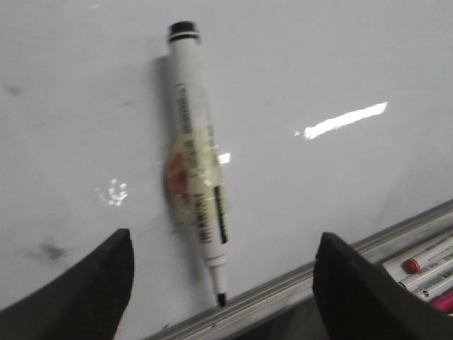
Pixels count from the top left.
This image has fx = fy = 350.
What is the two-direction offset between the gripper axis and the whiteboard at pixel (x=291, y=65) (centimeters)? Reply in plain English. To face the whiteboard head-on, the hand should translate 4.2 cm right and 4.8 cm up.
How far off is the marker at pixel (x=189, y=93) from the hand's fingertips (centimeters)? Reply in plain English. The straight-line distance between the gripper tips and the marker at pixel (x=189, y=93) is 8.7 cm.
How far must you still advance to be level with the whiteboard (centimeters)? Reply in plain English. Ignoring sideways offset, the whiteboard is ahead of the fingertips along the tool axis by 12.4 cm.
